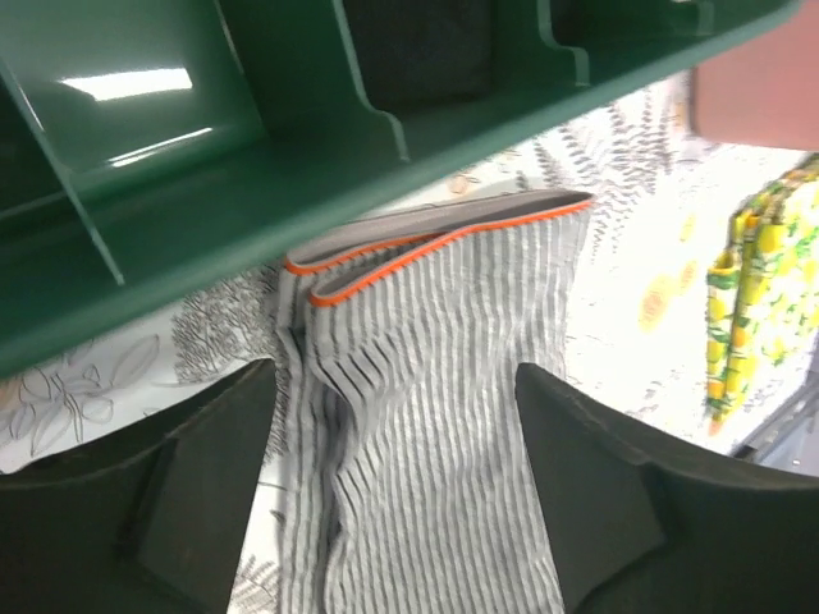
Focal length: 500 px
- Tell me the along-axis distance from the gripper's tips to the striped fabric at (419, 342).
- Approximately 4.5 cm
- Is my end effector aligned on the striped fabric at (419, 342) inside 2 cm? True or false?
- False
